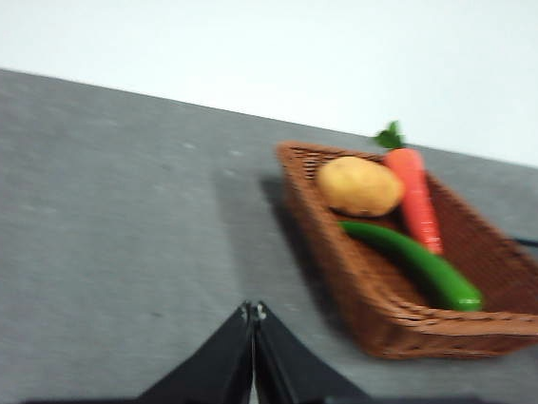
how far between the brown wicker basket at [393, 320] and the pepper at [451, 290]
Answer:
Looks like 10.5cm.
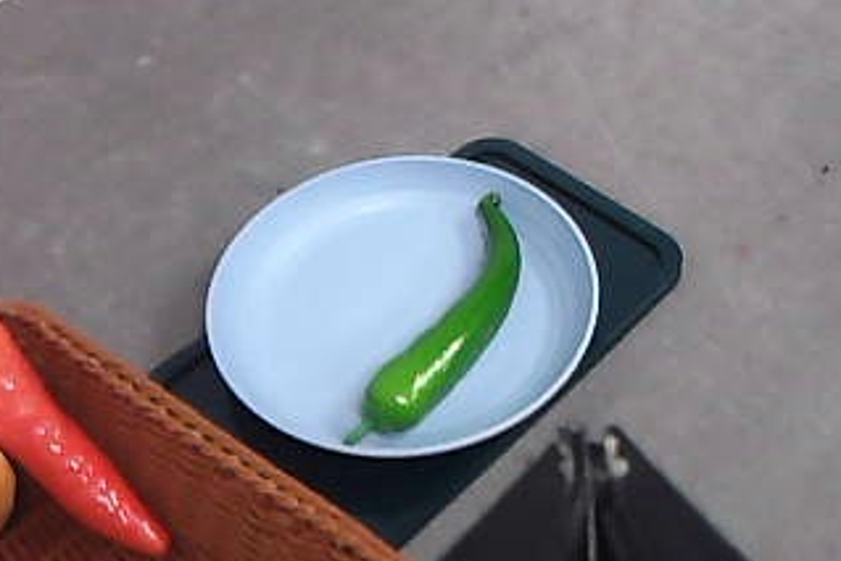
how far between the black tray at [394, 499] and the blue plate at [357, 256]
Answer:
Looks like 16.0cm.
